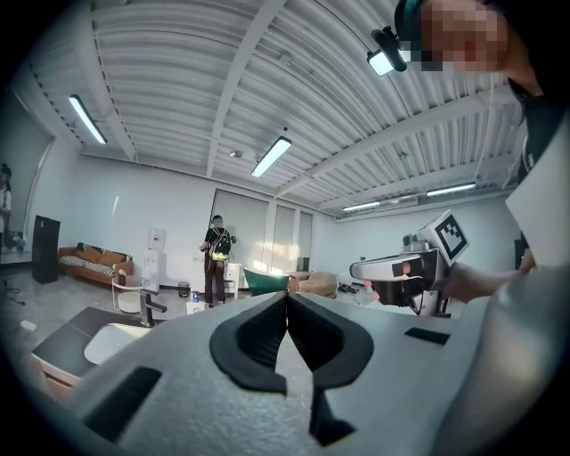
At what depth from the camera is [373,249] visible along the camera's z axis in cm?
406.7

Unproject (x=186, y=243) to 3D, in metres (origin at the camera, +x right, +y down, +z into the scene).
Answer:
(-2.262, 0.387, 2.639)

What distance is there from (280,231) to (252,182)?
1.682 meters

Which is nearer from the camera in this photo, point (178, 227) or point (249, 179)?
point (178, 227)

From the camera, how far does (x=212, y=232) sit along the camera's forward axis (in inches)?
91.23

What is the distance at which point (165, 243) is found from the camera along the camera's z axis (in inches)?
92.54

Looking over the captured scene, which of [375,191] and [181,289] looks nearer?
[181,289]

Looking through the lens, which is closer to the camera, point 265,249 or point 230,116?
point 230,116

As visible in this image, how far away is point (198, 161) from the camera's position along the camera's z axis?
2544 millimetres

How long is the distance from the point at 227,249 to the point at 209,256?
1.165 feet

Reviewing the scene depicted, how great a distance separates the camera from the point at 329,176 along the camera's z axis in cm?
293.2

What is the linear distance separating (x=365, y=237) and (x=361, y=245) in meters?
0.331

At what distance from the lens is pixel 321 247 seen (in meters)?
5.033

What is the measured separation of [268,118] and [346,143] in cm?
128.8

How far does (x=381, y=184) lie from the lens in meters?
2.936

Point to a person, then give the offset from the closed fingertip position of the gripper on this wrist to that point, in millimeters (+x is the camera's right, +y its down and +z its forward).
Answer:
(216, 258), offset (-1275, 537, 2159)

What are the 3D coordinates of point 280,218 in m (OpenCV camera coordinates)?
(-0.157, -0.255, 4.237)

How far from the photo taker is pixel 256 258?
144.25 inches
